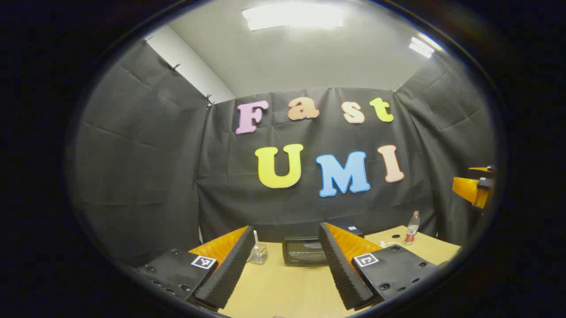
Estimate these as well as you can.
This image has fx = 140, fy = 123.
The spot at [289, 192] lies at roughly 36.2 inches from the camera.
The z-distance from the camera to the spot at [188, 151] is 36.3 inches.
The z-distance from the camera to the black electric oven near [304, 251] is 19.4 inches.
In camera coordinates, the spot at [377, 118] has a depth of 37.8 inches.
By my estimate, the spot at [222, 176] is 39.0 inches from the camera.
The distance between the lens and the spot at [270, 135] is 41.9 inches.
Of the pair the spot at [331, 107] and the spot at [396, 218], the one farther out is the spot at [331, 107].
